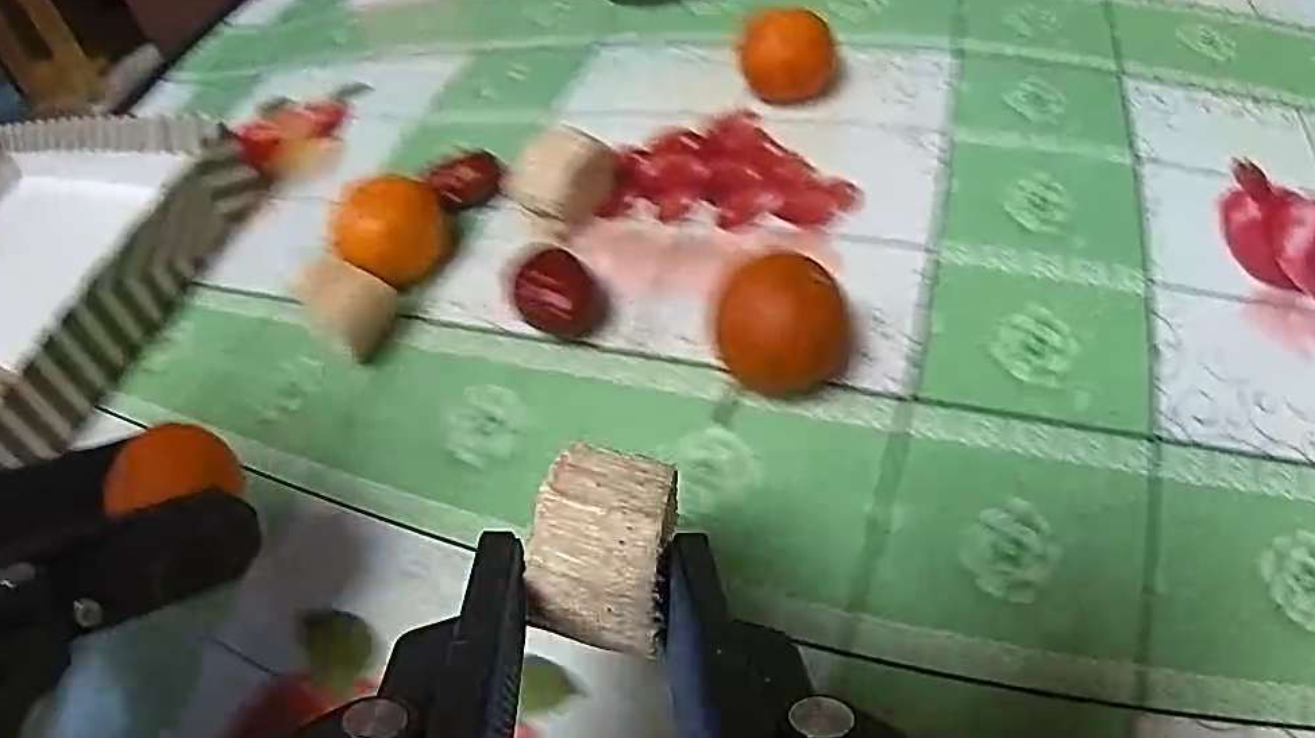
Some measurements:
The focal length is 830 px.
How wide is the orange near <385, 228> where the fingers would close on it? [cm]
About 3 centimetres.

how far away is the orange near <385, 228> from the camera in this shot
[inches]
About 9 inches.

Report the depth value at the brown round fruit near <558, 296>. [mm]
About 205 millimetres.

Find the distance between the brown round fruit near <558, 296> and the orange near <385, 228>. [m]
About 0.06 metres.

